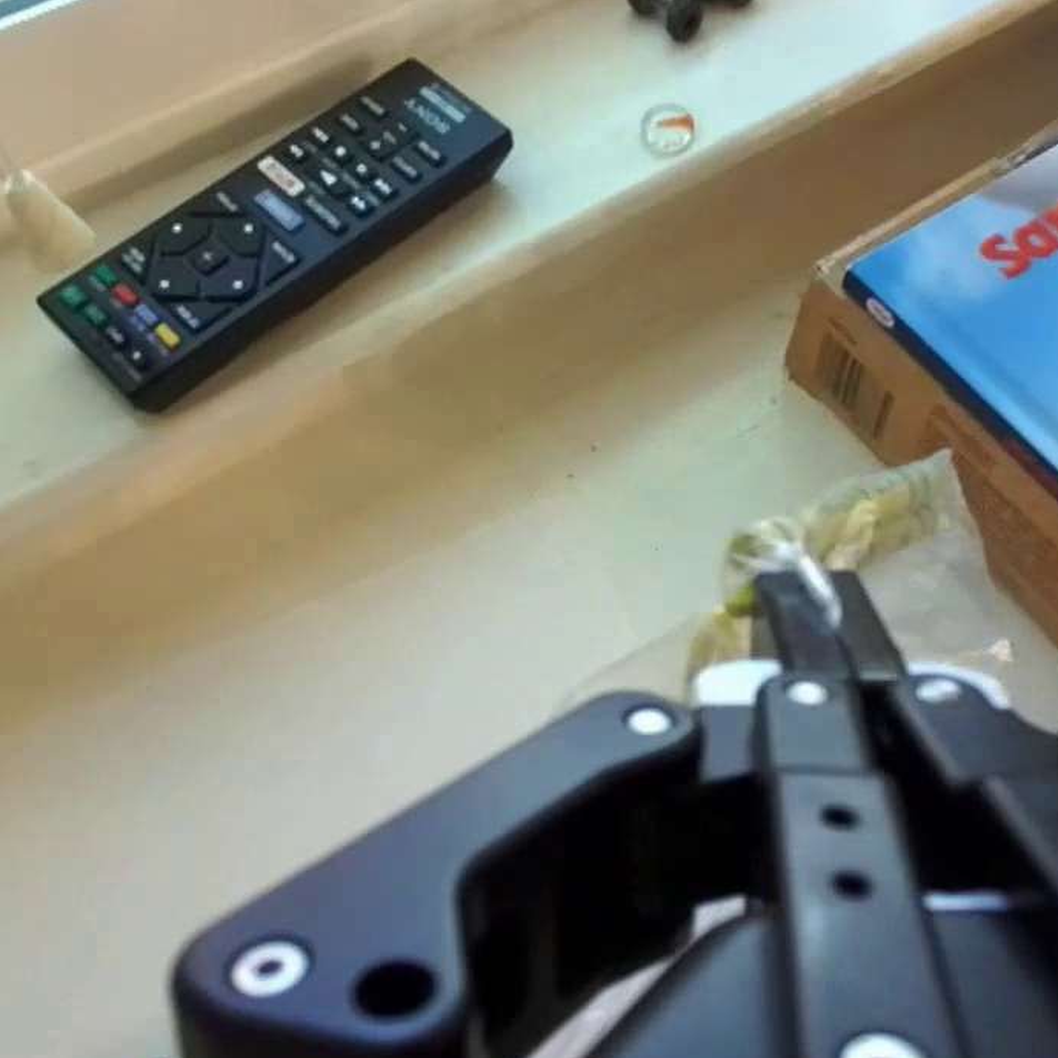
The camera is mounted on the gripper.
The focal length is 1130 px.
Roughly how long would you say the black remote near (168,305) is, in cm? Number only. 13.0
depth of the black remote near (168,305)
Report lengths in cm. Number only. 29.6
